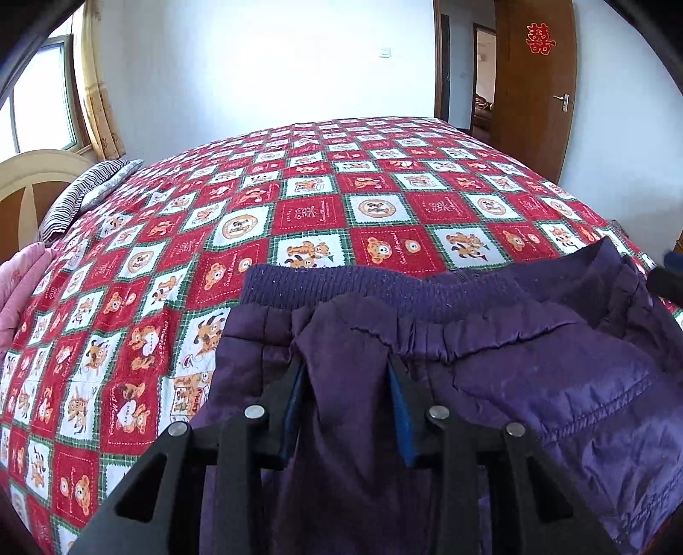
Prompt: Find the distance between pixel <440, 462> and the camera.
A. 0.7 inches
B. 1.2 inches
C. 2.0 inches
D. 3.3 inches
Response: C

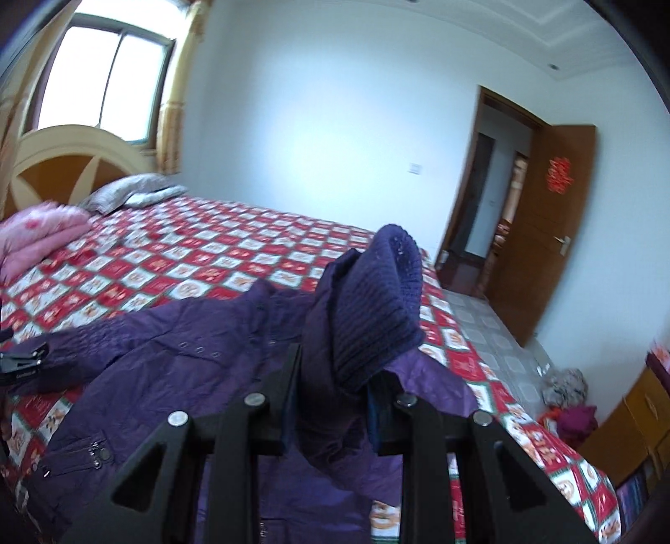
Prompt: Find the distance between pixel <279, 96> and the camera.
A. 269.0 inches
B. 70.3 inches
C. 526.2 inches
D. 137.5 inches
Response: B

